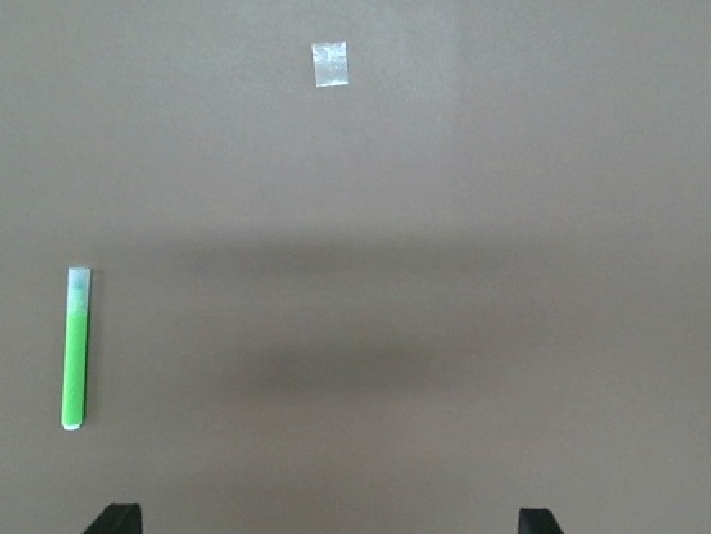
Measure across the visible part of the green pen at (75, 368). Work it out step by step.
True size ≈ 13.5 cm
Edge pixels: (72, 430), (80, 266)
Size in pixels = sqrt((80 - 72)^2 + (430 - 266)^2) = 164 px
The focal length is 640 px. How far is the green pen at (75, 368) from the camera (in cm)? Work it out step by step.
Distance from the camera = focal length * true size / size in pixels = 640 * 13.5 / 164 = 52.7 cm
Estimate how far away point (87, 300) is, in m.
0.490
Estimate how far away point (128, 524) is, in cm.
14.2
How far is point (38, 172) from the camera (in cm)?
46.9
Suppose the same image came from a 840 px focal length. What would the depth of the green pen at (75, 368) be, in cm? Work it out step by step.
Distance from the camera = focal length * true size / size in pixels = 840 * 13.5 / 164 = 69.1 cm
